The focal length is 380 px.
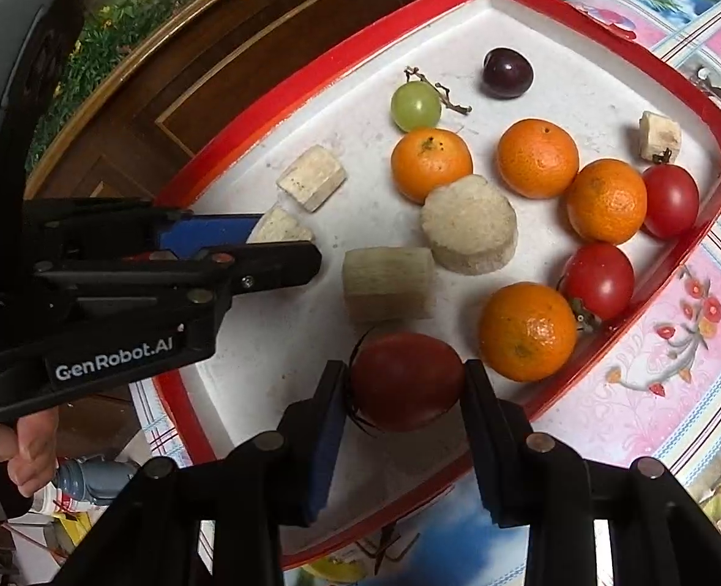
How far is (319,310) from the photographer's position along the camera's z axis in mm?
166

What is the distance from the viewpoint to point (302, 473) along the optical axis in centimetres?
7.2

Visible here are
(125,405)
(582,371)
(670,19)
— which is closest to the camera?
(582,371)

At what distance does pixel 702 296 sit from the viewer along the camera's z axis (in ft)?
0.37

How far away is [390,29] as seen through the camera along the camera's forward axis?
18.5cm

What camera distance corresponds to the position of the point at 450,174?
141 mm

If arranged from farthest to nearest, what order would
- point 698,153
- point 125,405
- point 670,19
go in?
point 125,405 > point 670,19 > point 698,153

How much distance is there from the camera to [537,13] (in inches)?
6.55

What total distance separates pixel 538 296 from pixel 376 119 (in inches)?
5.26

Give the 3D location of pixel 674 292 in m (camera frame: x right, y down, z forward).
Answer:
(0.133, 0.001, 0.120)

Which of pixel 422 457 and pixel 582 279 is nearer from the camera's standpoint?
pixel 582 279

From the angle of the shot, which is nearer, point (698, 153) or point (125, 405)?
point (698, 153)

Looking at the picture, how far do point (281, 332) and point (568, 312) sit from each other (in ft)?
0.40

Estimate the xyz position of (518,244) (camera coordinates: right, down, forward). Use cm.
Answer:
(6.5, -2.0, 14.5)

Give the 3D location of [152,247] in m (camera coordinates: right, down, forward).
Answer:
(-0.095, -0.019, 0.151)

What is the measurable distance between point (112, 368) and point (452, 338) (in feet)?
0.38

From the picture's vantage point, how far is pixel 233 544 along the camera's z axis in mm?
50

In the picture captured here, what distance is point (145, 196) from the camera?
77.8cm

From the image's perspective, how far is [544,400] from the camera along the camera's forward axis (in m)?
0.10

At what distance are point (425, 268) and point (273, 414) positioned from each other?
0.304 feet

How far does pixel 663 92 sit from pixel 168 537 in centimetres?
25.7

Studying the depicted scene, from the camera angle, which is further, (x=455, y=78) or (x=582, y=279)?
(x=455, y=78)
